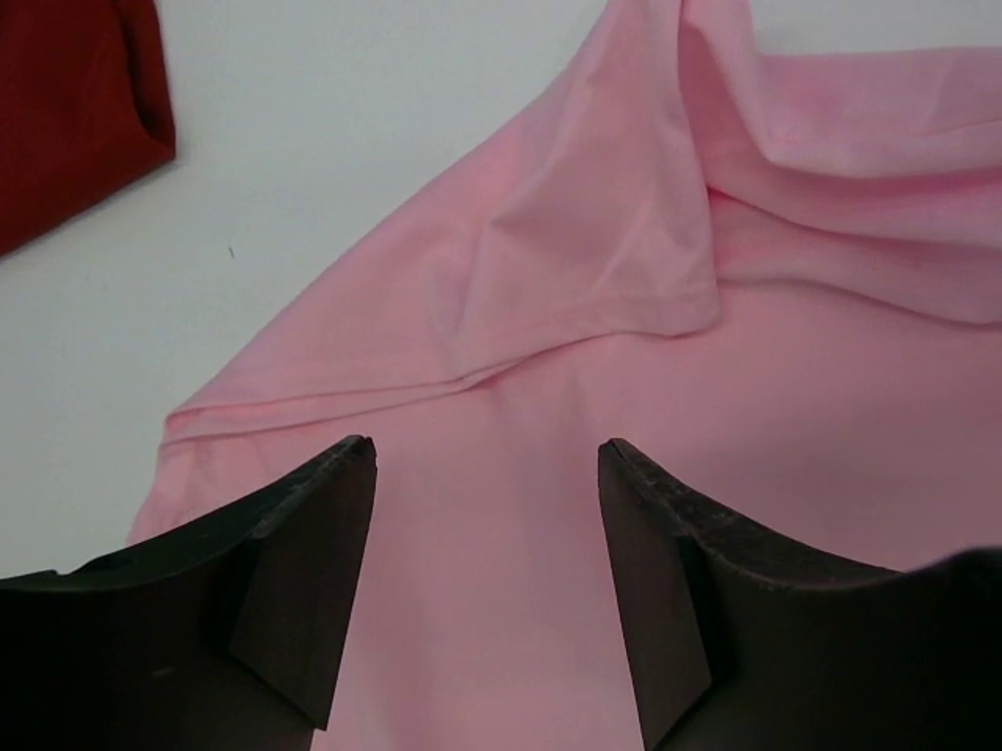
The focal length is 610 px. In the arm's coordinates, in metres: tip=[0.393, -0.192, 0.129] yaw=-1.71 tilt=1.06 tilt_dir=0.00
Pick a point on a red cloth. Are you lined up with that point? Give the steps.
Red cloth: pixel (85, 102)
Going straight down, the gripper lands at: (555, 461)
Offset right in the picture ≈ -0.232 m
Offset up in the picture ≈ 0.183 m
Picture right, in the arm's axes = (cos(yaw), sin(yaw)) = (cos(-1.71), sin(-1.71)) = (-0.139, -0.990)
Picture up, in the arm's axes = (-sin(yaw), cos(yaw)) = (0.990, -0.139)
Move = offset right * picture right + offset up * picture up = -0.232 * (-0.139, -0.990) + 0.183 * (0.990, -0.139) = (0.213, 0.204) m
Goal = tip + move = (0.393, -0.192) + (0.213, 0.204) = (0.606, 0.012) m
Distance to move = sqrt(0.213^2 + 0.204^2) = 0.295 m
Lined up (within 0.02 m)? 0.295 >= 0.02, so no
